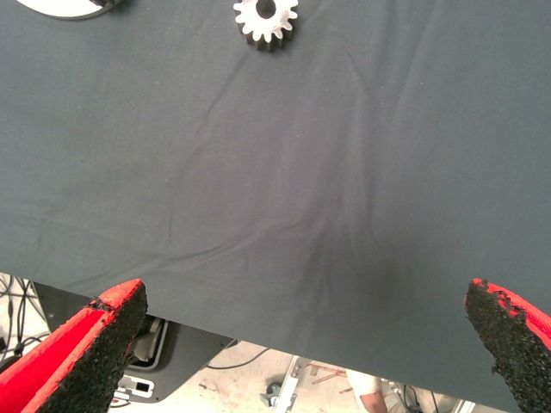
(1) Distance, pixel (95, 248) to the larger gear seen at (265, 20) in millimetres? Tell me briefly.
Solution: About 268 mm apart.
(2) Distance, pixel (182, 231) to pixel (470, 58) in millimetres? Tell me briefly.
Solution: About 320 mm apart.
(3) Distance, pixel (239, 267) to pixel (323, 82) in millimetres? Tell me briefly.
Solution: About 198 mm apart.
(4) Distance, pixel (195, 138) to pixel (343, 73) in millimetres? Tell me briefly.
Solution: About 150 mm apart.
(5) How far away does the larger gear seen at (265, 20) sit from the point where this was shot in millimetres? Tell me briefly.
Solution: 265 mm from the camera.
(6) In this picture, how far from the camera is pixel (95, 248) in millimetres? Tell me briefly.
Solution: Maybe 329 mm.
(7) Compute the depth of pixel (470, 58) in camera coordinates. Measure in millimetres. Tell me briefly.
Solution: Estimated at 302 mm.
